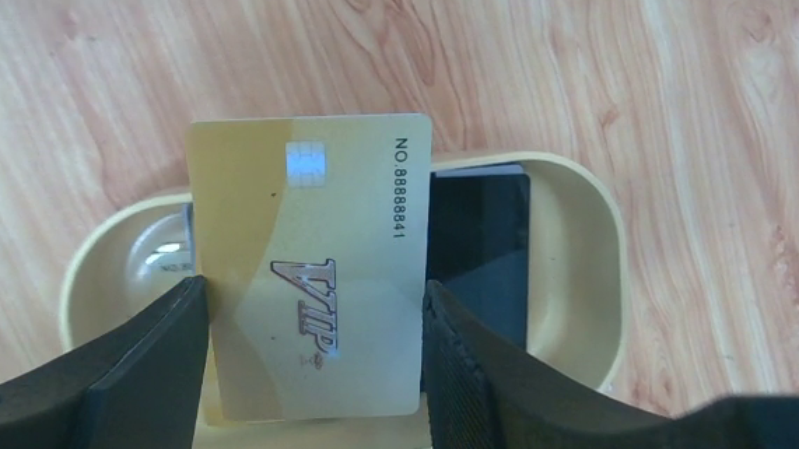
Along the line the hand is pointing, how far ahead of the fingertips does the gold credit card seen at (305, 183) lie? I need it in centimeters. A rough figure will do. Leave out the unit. 1
